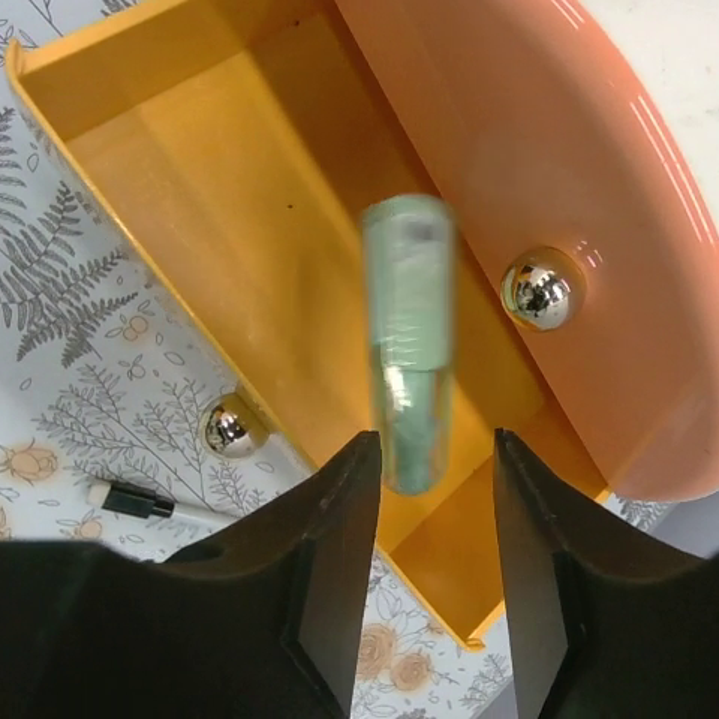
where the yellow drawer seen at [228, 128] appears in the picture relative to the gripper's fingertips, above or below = above
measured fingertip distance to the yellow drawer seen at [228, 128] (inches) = 5.9
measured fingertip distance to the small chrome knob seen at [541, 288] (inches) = 1.9
